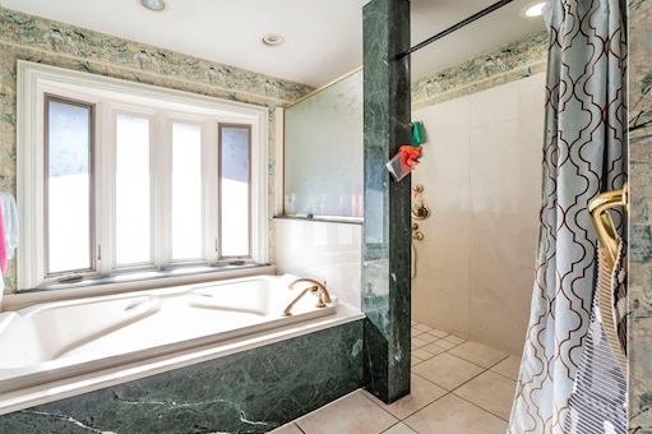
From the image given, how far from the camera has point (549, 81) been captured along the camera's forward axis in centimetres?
136

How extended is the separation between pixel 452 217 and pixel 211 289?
2.17 metres

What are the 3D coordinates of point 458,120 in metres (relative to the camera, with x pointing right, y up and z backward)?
(1.13, 0.85, -2.74)

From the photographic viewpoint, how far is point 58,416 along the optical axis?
39.9 inches

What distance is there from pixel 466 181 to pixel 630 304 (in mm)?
2295

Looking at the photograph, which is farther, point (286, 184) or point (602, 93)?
point (286, 184)

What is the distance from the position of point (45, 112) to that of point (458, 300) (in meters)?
3.63

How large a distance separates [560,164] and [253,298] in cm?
216

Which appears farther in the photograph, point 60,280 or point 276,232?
point 276,232

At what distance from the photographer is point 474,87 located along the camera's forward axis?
8.85 feet

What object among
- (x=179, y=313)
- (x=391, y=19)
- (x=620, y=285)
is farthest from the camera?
(x=179, y=313)

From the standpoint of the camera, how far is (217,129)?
277cm

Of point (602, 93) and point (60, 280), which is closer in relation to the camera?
point (602, 93)

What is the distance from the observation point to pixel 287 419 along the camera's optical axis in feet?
5.22

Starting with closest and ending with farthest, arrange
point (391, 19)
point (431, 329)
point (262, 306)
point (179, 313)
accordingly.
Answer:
point (391, 19)
point (179, 313)
point (262, 306)
point (431, 329)

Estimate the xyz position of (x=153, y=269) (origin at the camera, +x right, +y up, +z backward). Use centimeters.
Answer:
(-151, -46, -245)

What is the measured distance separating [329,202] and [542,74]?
1751mm

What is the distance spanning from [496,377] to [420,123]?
2162 mm

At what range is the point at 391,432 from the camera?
1.61m

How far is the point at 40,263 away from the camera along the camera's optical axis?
1856 millimetres

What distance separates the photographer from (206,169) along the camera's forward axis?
8.93 feet

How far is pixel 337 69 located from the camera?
272cm

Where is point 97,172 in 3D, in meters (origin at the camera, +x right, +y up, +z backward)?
(-1.85, 0.35, -2.21)
